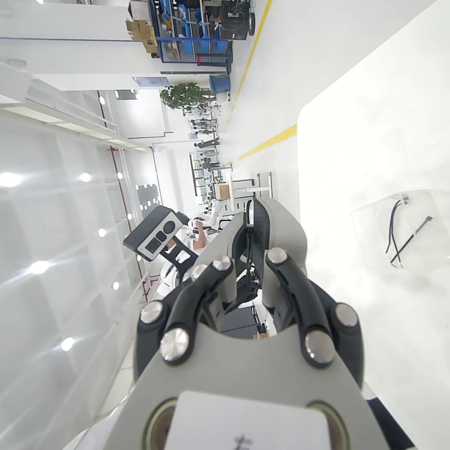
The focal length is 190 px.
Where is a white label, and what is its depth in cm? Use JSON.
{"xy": [205, 422], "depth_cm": 4.2}
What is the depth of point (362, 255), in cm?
34.4
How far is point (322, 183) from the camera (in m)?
0.438
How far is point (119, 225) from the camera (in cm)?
589.1
